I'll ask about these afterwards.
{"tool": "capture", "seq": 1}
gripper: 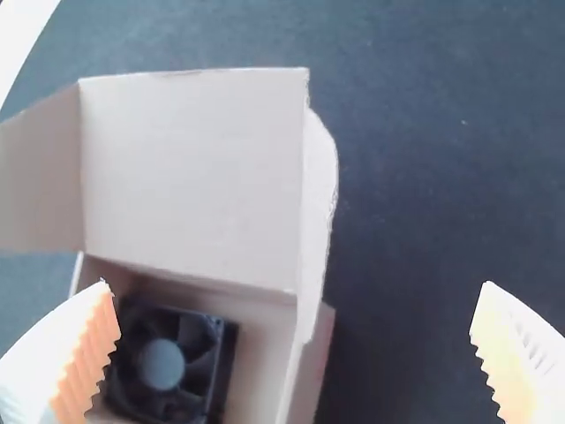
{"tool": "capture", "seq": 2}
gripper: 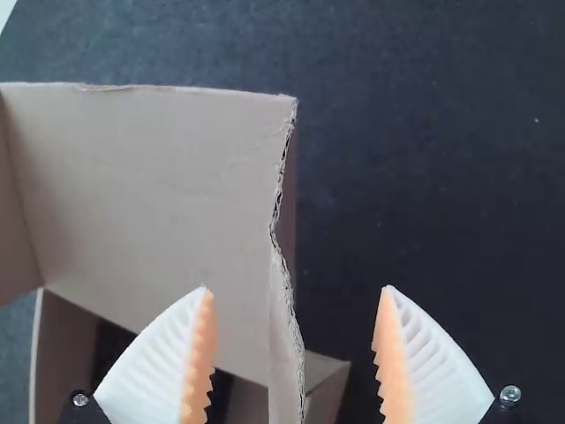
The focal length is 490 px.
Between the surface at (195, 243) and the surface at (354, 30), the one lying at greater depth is the surface at (354, 30).
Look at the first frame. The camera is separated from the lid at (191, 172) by twenty-eight centimetres.
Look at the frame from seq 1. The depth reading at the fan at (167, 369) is thirty-four centimetres.
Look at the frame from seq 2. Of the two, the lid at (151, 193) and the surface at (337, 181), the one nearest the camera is the lid at (151, 193).
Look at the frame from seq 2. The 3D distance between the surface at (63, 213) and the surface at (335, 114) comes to eighteen centimetres.
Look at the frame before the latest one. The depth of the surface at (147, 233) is thirty centimetres.
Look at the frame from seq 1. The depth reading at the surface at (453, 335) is thirty-three centimetres.
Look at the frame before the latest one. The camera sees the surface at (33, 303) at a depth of forty-three centimetres.
